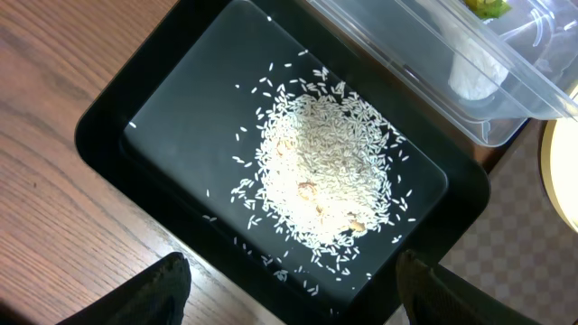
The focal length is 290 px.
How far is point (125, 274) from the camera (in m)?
0.25
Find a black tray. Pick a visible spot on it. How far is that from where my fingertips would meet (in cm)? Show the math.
Where the fingertips would meet: pixel (288, 266), depth ~ 9.5 cm
Black tray: pixel (163, 159), depth ~ 24.8 cm
Forward = object depth - fingertip depth = 24.8 - 9.5 = 15.3 cm
Right of the fingertips ~ -10.7 cm
Down from the fingertips ~ -3.7 cm
Distance = sqrt(forward**2 + right**2 + down**2) = sqrt(15.3**2 + (-10.7)**2 + (-3.7)**2) = 19.0 cm
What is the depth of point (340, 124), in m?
0.25
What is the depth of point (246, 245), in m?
0.25
